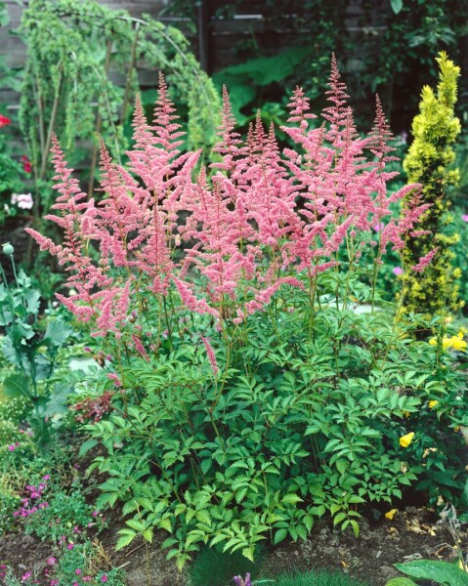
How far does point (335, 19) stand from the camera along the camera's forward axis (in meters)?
8.30

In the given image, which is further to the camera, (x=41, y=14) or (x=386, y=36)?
(x=386, y=36)

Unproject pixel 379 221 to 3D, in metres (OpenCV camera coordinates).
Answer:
(0.63, -0.31, 3.05)

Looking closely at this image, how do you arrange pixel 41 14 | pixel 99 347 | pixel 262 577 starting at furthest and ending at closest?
pixel 41 14, pixel 99 347, pixel 262 577

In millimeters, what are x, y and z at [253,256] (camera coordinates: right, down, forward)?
(77, -145, 2787)

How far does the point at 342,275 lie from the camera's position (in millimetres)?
3242

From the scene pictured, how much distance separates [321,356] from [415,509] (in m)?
0.92

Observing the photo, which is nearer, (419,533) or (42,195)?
(419,533)

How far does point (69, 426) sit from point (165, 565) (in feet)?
4.22

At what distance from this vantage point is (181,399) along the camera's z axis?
9.18 feet

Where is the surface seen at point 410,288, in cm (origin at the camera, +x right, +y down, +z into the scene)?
(121, -3, 480)

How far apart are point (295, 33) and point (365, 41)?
0.88 m

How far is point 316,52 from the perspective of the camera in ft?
27.2

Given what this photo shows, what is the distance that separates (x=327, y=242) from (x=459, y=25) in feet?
22.1

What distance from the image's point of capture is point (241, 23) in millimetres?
8891

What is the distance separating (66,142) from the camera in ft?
21.3

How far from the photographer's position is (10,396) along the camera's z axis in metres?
3.79

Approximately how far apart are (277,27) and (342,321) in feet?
22.1

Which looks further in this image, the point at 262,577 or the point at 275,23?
the point at 275,23

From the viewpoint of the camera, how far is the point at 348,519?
113 inches

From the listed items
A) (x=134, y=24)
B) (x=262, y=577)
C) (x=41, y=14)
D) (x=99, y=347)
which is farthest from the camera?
(x=134, y=24)

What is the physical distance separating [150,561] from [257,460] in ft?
2.15

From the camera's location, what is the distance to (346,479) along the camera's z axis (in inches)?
116
